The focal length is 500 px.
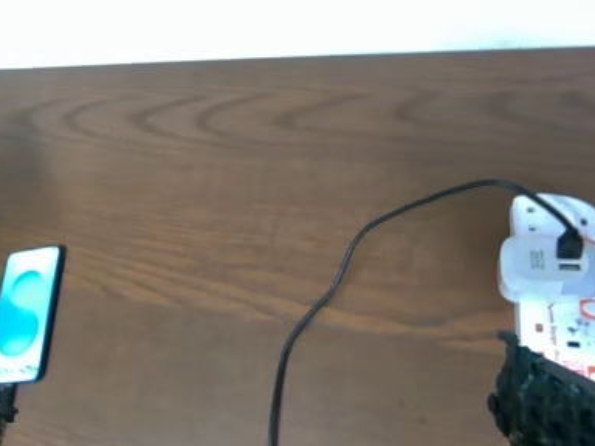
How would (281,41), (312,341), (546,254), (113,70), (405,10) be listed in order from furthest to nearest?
(113,70) > (281,41) > (405,10) > (312,341) > (546,254)

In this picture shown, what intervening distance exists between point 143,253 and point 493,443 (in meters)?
0.38

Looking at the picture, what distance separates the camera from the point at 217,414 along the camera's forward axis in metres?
0.45

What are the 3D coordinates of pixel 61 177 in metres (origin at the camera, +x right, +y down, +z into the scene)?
(-0.308, -0.060, 0.621)

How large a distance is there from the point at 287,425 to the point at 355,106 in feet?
1.18

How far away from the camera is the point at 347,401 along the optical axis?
0.44m

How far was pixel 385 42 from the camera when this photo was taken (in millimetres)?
621

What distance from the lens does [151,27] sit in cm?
64.4

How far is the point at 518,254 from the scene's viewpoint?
0.43 metres

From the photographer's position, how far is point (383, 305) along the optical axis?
47.9 cm

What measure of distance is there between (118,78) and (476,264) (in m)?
0.53

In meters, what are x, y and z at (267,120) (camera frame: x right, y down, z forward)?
(-0.038, -0.125, 0.611)

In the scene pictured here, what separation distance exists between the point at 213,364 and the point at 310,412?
0.332ft

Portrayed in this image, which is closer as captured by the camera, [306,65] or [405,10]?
[405,10]

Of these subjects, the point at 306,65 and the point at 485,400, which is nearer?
the point at 485,400

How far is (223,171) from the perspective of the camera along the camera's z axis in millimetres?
583

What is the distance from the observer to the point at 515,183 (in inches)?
20.15

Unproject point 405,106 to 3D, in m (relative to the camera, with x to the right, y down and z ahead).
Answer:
(0.118, -0.131, 0.588)

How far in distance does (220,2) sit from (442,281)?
40.6cm

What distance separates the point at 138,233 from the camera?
1.834 ft

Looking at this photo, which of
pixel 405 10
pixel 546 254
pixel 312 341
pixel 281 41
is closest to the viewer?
pixel 546 254

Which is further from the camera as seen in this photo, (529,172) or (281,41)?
(281,41)

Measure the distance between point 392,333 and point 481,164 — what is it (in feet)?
0.65
